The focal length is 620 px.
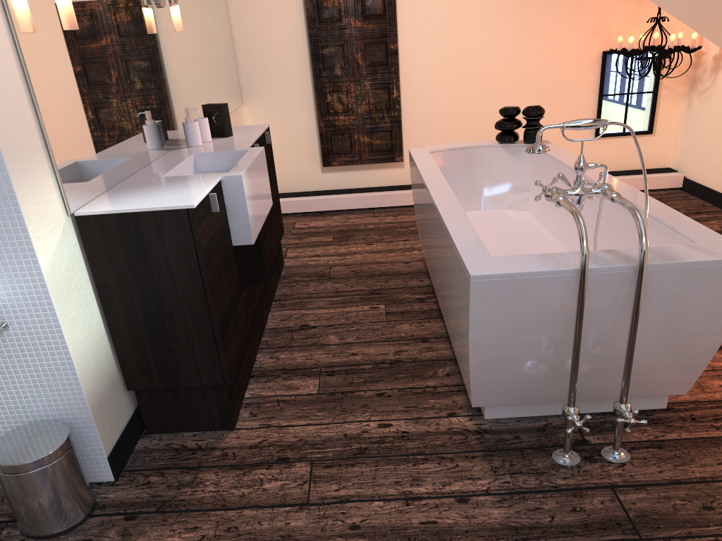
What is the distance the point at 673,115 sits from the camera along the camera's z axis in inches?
193

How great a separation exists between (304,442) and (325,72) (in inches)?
131

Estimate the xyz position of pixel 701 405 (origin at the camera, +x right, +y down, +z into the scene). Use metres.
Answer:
(1.21, 0.39, 2.22)

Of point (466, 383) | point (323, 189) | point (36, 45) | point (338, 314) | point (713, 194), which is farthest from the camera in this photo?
point (323, 189)

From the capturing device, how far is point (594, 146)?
5.00 metres

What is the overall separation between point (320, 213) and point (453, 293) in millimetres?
2965

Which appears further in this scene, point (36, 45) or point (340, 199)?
point (340, 199)

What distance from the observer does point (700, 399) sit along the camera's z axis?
2.26m

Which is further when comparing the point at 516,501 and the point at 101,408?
the point at 101,408

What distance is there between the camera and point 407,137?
16.3 feet

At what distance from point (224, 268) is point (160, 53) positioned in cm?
130

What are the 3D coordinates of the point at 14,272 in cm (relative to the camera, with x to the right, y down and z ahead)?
(-94, -6, 170)

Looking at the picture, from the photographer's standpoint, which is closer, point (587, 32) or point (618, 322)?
point (618, 322)

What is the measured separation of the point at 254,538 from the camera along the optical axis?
5.88 ft

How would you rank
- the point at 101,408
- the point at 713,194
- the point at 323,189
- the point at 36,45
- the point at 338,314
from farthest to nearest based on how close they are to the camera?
the point at 323,189 > the point at 713,194 > the point at 338,314 > the point at 101,408 > the point at 36,45

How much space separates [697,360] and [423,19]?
352cm

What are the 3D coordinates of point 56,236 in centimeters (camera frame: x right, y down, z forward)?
(-87, -17, 179)

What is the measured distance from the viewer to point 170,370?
2.14m

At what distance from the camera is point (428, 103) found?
4853 millimetres

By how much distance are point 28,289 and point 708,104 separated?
4.62 metres

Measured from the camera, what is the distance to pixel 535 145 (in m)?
1.84

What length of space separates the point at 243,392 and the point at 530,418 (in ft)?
3.60

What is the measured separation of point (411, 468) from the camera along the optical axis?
202cm
